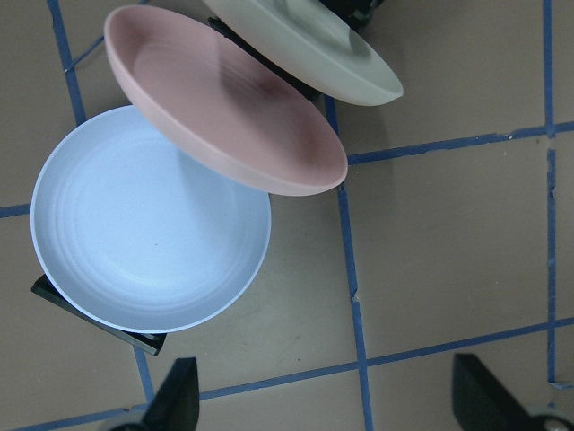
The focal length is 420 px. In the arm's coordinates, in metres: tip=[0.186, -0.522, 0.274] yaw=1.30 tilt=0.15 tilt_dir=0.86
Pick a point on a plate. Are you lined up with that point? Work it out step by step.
Plate: at (148, 240)
Spot straight below the gripper: (270, 234)
Offset right in the picture ≈ -0.114 m
Offset up in the picture ≈ -0.003 m
Picture right, in the arm's axes = (cos(yaw), sin(yaw)) = (cos(1.30), sin(1.30)) = (0.267, 0.964)
Picture up, in the arm's axes = (-sin(yaw), cos(yaw)) = (-0.964, 0.267)
Move = offset right × picture right + offset up × picture up = -0.114 × (0.267, 0.964) + (-0.003) × (-0.964, 0.267) = (-0.028, -0.111) m
Goal = tip + move = (0.186, -0.522) + (-0.028, -0.111) = (0.158, -0.633) m
Length of the move = √((-0.028)² + (-0.111)²) = 0.114 m
Lined up (within 0.02 m)? 0.114 ≥ 0.02, so no
